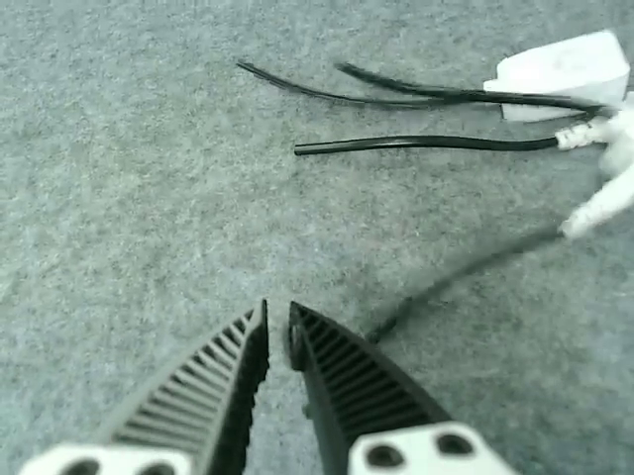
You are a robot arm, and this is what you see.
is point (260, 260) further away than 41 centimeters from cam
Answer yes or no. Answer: no
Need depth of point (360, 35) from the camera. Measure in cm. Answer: It's about 26.2 centimeters away.
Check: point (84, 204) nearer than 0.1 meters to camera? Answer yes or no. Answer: no
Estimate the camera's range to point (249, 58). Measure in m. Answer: About 0.267 meters from the camera.
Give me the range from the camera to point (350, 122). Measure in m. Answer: I'd say 0.236 meters.
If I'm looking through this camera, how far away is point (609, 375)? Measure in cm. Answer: Depth: 16.7 centimeters.
